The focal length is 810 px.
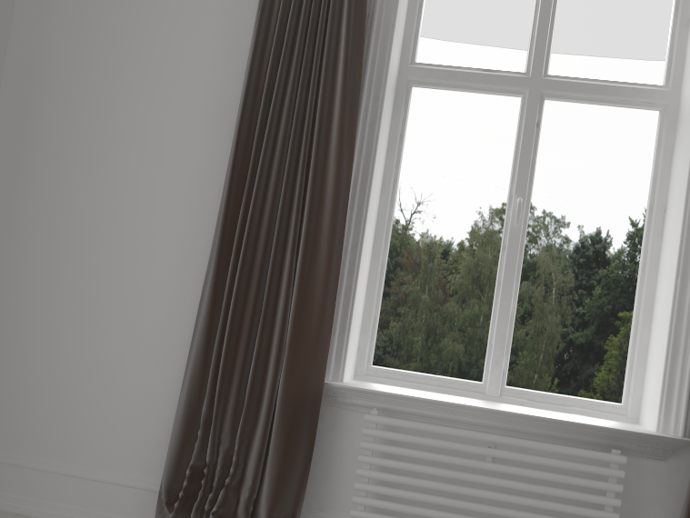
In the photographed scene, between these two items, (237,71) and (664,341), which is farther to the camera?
(237,71)

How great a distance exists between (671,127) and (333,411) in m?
1.71

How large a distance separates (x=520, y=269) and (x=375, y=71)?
0.96 m

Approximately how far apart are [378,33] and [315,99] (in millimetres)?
368

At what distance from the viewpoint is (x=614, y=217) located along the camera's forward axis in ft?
10.5

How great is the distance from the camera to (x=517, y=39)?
3326mm

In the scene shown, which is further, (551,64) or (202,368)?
(551,64)

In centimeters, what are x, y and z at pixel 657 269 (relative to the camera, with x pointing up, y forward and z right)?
(-4, 312, 121)

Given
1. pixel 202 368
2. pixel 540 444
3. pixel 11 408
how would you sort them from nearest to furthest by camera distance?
pixel 540 444 < pixel 202 368 < pixel 11 408

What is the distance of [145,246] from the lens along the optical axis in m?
3.09

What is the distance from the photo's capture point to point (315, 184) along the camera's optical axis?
2.88 meters

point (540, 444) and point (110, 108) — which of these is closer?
point (540, 444)

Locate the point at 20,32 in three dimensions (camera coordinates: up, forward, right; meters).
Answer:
(0.91, 3.27, -1.30)

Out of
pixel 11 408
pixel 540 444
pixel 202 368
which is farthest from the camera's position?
pixel 11 408

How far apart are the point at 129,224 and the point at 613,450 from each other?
1.94 m

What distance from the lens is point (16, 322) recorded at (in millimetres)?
3142

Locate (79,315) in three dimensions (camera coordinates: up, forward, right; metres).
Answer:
(-0.22, 3.11, -1.02)

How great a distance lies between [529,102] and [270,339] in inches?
55.7

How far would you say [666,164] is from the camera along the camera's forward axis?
3.15 meters

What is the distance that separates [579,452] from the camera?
2675 mm

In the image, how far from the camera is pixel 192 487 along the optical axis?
2870 millimetres

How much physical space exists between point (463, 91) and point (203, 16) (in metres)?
1.08

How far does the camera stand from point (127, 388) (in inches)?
120
